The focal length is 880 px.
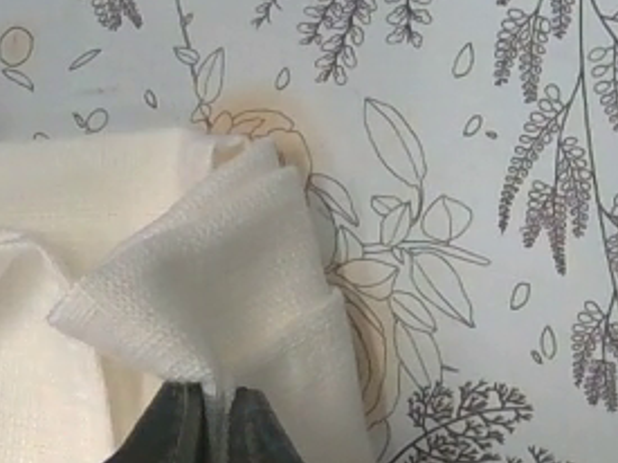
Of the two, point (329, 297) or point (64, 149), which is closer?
point (329, 297)

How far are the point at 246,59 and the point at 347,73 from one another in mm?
22

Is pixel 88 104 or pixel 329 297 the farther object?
pixel 88 104

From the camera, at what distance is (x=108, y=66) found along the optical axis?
0.647 ft

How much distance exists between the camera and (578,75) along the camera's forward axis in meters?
0.176

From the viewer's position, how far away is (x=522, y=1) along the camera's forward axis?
0.589 feet

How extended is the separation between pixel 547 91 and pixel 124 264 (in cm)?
8.8

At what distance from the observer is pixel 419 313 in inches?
6.97

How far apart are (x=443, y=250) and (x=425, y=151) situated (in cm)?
2.0

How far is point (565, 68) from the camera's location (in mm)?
177

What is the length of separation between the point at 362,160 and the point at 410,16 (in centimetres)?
3.0

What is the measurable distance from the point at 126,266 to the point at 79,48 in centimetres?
7.1

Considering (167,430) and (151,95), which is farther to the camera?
(151,95)

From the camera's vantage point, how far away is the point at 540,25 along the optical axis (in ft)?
0.585

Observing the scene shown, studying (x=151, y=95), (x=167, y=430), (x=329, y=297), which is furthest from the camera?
(x=151, y=95)

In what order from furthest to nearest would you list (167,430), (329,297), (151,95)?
(151,95)
(329,297)
(167,430)

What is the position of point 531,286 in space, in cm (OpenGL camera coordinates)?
(4.2, -1.1, -17.3)

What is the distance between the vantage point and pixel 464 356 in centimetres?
17.4

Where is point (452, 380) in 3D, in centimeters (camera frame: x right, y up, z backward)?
(2.8, -2.9, -17.4)

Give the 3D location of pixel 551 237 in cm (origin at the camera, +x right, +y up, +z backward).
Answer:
(4.6, -0.1, -17.3)

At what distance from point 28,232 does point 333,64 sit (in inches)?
2.92

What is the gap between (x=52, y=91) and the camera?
0.199 m

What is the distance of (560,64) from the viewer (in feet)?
0.580
